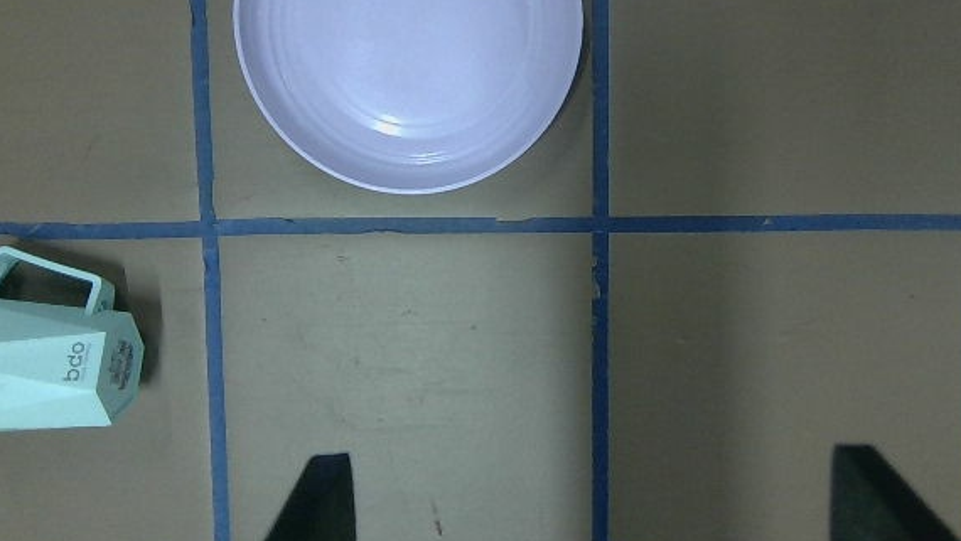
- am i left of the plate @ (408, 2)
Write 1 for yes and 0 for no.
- 0
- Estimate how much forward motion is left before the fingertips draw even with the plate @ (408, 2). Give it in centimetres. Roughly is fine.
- 32 cm
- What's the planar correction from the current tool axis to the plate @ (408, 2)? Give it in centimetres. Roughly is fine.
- left by 9 cm, up by 13 cm
